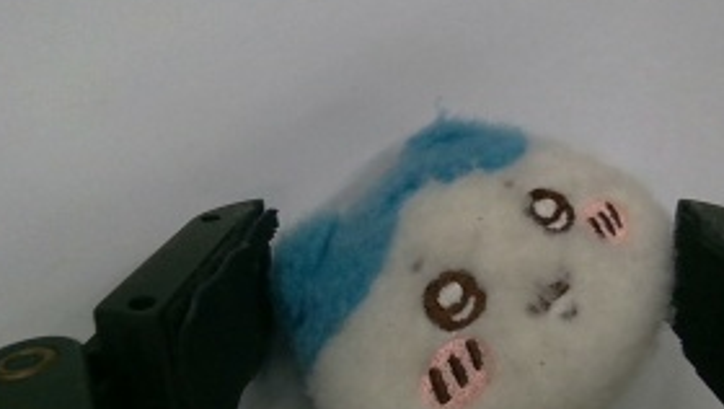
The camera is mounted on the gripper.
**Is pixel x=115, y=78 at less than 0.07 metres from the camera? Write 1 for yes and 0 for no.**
0

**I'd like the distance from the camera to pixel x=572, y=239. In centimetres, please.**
It's 8.0 centimetres away.

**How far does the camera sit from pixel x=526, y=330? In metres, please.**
Maybe 0.074 metres.

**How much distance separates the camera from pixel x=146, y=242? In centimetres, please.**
It's about 10.7 centimetres away.

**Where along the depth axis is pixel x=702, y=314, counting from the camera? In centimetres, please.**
It's 8.0 centimetres away.

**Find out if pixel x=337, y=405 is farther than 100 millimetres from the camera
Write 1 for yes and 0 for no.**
0

